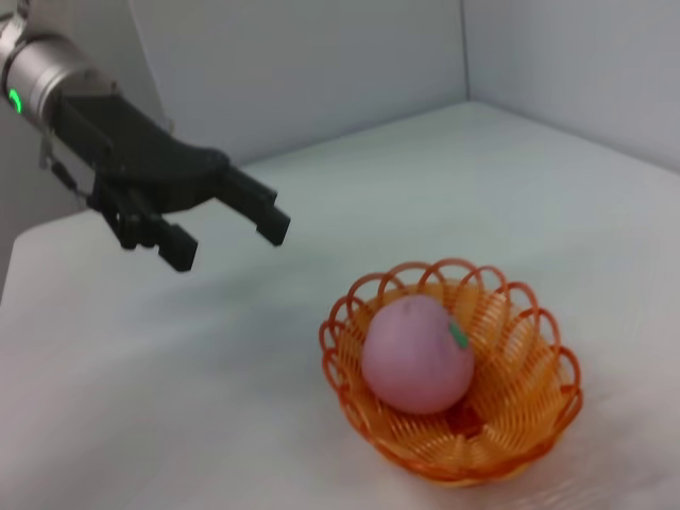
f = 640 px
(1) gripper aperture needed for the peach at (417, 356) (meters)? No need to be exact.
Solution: Maybe 0.06 meters.
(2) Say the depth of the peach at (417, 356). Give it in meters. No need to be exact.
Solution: Approximately 0.33 meters.
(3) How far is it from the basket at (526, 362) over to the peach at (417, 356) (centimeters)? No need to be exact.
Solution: Somewhere around 7 centimeters.
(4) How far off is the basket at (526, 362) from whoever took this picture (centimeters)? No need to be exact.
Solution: Approximately 36 centimeters.
